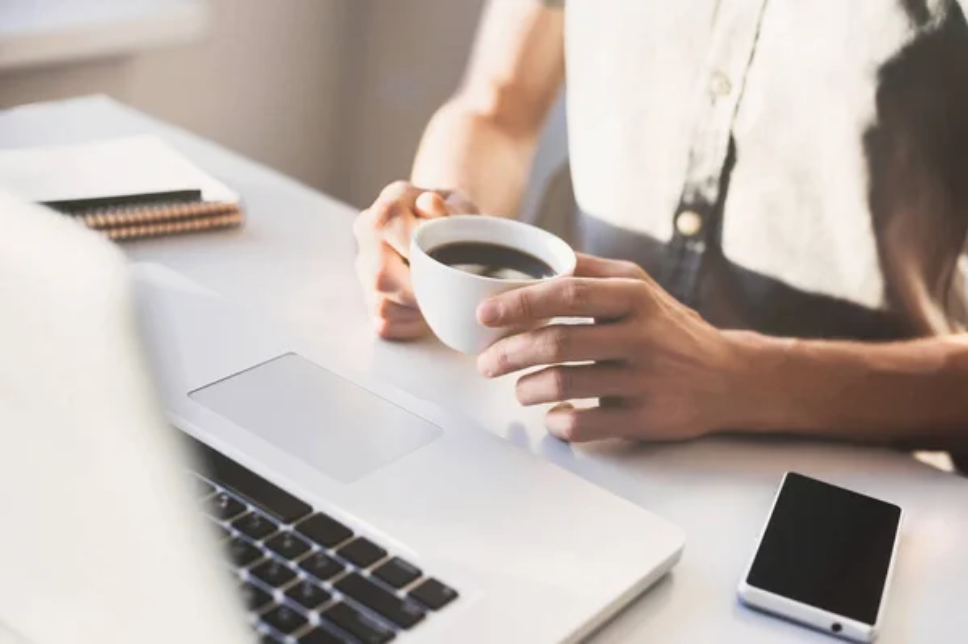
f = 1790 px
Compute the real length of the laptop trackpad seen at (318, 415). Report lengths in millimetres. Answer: 126 mm
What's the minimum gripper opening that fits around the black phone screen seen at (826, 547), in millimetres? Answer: 64 mm
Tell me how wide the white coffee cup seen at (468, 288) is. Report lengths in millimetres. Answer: 77 mm
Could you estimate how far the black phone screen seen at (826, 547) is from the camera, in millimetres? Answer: 886 mm
